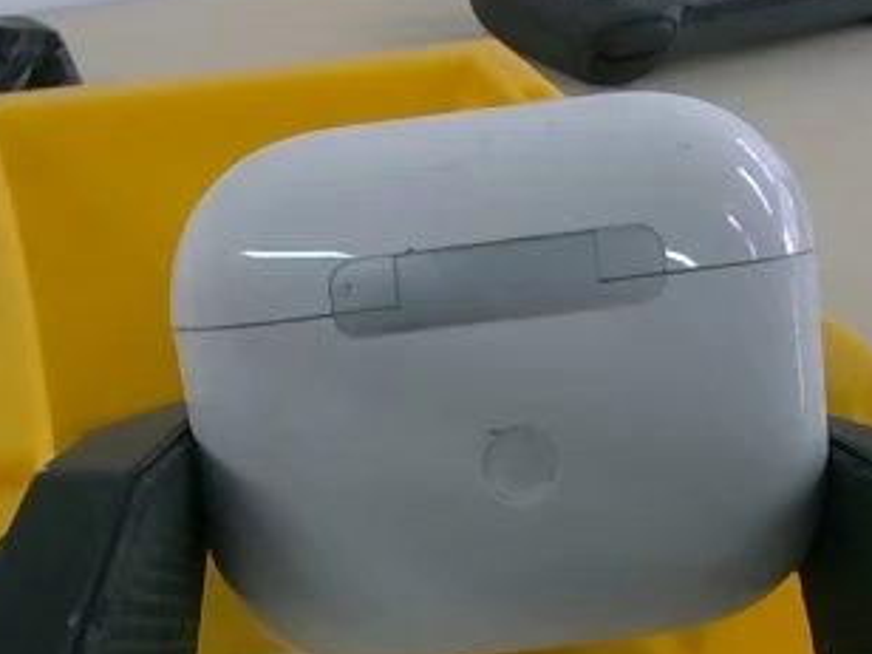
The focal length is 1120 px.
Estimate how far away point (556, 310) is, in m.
0.086
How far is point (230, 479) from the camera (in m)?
0.093
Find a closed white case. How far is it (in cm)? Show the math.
Pixel: (499, 366)
Edges: (192, 421), (820, 339)
Apparent span = sqrt((820 - 192)^2 + (421 - 339)^2) = 633 px
Actual span: about 5.1 cm
Depth = focal length * actual span / apparent span = 1120 * 5.1 / 633 = 9.0 cm
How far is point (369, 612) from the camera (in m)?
0.092
